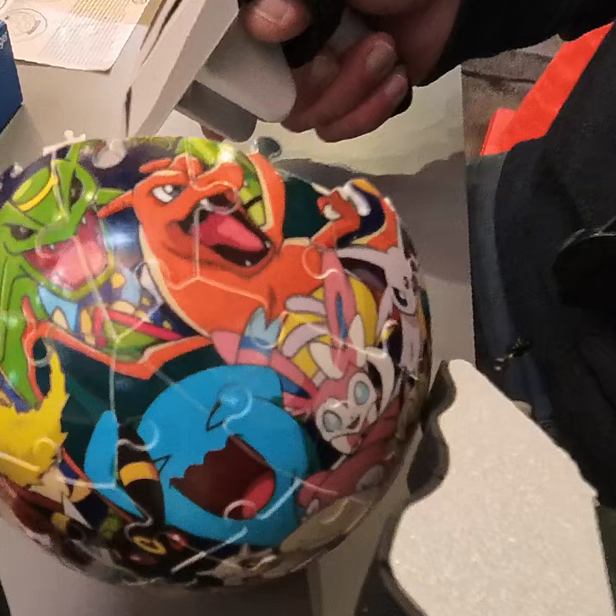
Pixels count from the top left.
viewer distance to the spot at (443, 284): 29 cm
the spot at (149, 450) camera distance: 8 cm
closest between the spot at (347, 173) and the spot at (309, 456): the spot at (309, 456)
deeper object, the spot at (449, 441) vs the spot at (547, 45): the spot at (547, 45)
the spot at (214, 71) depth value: 22 cm
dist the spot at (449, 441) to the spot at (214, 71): 18 cm
